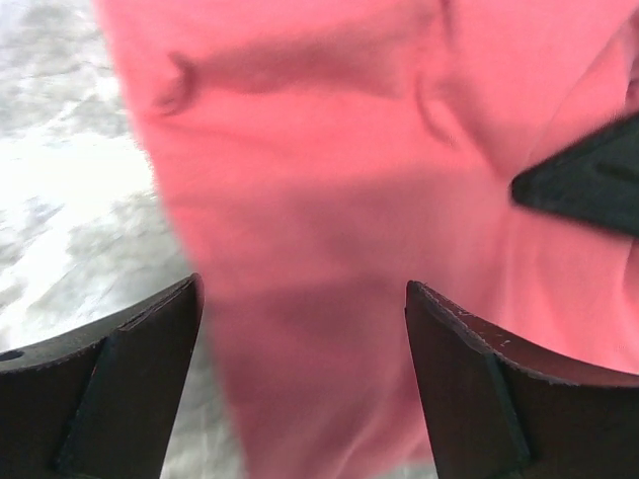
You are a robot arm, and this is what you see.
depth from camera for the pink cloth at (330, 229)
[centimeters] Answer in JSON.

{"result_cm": 15.5}

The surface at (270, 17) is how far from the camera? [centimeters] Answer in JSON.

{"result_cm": 14.4}

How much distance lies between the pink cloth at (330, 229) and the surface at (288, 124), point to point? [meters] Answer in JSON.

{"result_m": 0.043}

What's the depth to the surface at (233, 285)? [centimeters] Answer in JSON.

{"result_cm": 15.7}

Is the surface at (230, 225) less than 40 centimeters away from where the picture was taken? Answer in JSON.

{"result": true}

